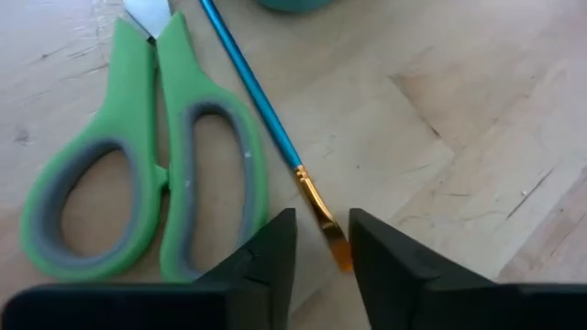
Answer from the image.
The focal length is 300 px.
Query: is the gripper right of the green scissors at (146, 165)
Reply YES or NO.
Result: YES
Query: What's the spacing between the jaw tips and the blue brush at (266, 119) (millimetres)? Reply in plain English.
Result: Right now, the blue brush at (266, 119) is 42 mm from the gripper tips.
